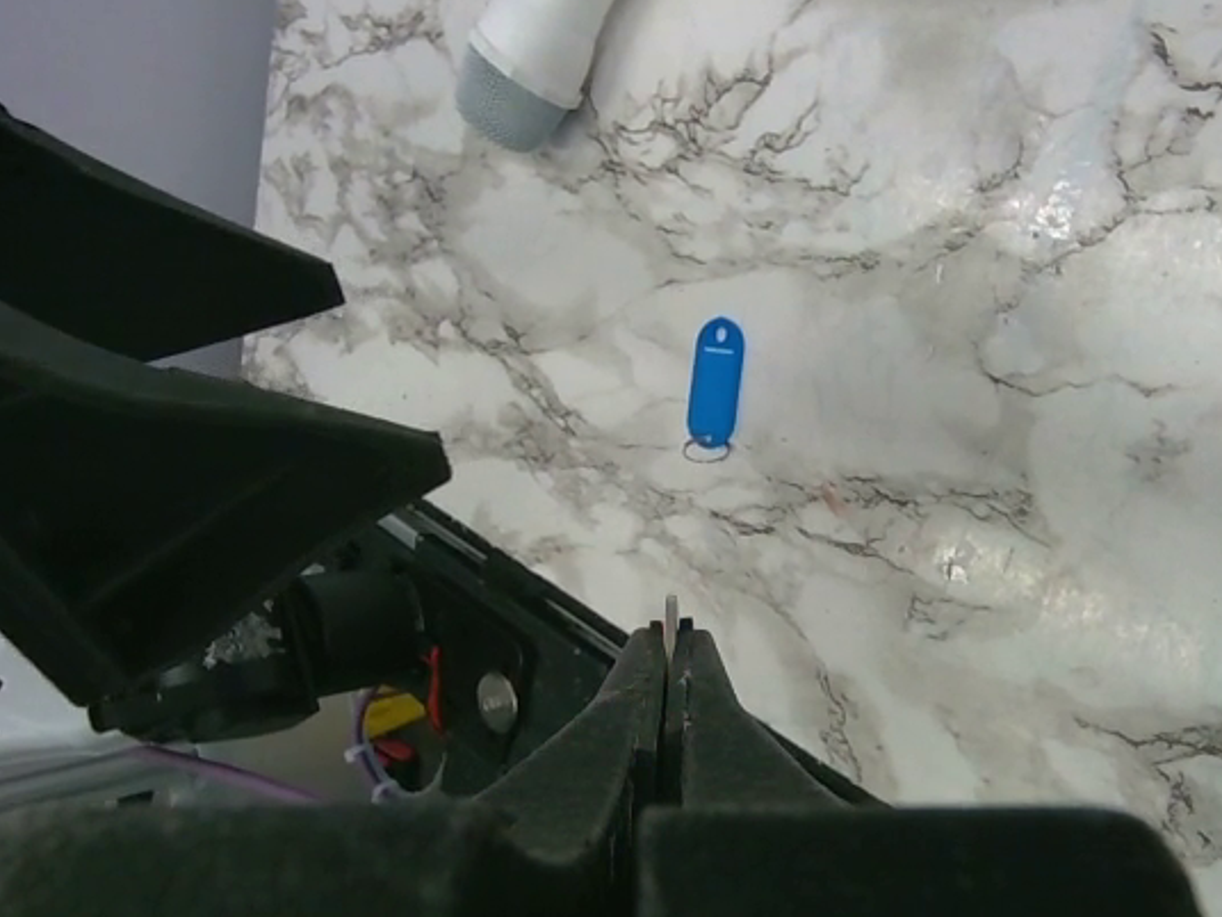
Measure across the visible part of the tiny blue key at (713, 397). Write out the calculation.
Actual size ≈ 5.0 cm
Edge pixels: (708, 448), (723, 317)
Apparent size = sqrt((723 - 708)^2 + (448 - 317)^2) = 132 px
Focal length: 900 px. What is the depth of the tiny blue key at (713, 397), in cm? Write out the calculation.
Depth = focal length * actual size / apparent size = 900 * 5.0 / 132 = 34.1 cm
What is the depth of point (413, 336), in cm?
47.1
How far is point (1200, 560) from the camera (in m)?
0.24
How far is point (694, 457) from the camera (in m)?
0.35
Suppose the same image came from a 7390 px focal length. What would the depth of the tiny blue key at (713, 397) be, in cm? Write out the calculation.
Depth = focal length * actual size / apparent size = 7390 * 5.0 / 132 = 279.9 cm
